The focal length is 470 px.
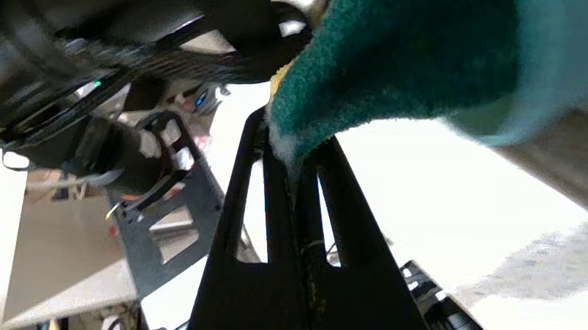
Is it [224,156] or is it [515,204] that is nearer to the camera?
[515,204]

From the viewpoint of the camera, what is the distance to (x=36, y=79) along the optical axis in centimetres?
16.5

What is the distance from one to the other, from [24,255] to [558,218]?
1899 mm

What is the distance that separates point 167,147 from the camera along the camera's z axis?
59.7 cm

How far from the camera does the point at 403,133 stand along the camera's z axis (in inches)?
13.90

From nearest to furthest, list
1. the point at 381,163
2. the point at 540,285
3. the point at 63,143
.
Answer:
1. the point at 540,285
2. the point at 381,163
3. the point at 63,143

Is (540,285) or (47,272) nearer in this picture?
(540,285)

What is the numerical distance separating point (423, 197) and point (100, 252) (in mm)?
1889

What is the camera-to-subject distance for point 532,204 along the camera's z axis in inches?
11.52

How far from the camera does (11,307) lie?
1.533 m

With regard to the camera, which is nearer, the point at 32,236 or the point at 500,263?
the point at 500,263

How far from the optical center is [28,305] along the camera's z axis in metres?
1.571

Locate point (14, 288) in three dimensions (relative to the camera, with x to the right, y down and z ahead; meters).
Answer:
(-1.000, 0.445, 1.596)

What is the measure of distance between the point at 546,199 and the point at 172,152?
17.13 inches

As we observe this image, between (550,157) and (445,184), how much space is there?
6.6 centimetres

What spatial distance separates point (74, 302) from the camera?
1.691m

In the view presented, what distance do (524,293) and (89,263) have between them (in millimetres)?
1890

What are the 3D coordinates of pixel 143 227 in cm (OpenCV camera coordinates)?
(-19.5, 8.1, 59.5)

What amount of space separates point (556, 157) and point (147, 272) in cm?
44.8

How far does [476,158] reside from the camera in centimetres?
31.4

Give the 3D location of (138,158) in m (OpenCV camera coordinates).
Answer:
(-0.189, -0.007, 0.553)

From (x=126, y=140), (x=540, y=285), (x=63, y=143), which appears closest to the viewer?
(x=540, y=285)

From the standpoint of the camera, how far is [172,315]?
526mm
